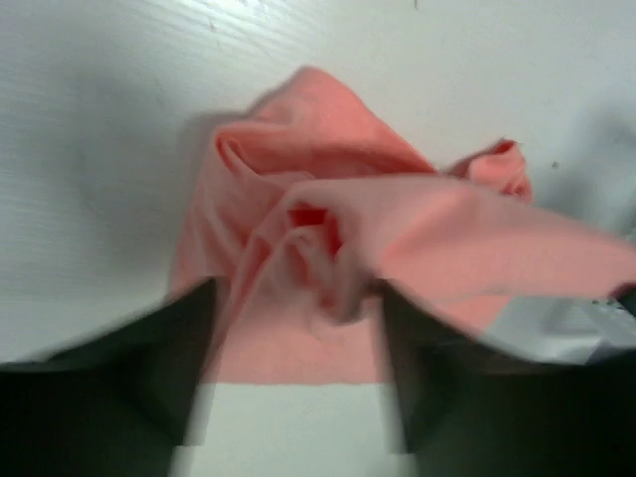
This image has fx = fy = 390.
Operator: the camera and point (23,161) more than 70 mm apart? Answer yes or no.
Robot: Yes
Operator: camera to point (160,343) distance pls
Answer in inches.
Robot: Close to 3.4 in.
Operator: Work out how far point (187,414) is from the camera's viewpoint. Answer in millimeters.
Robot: Close to 104 mm.
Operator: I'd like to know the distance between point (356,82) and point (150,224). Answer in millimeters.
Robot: My estimate is 136 mm.
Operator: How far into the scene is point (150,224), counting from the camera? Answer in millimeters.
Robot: Depth: 209 mm.
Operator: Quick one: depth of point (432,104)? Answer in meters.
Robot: I'd say 0.243 m.
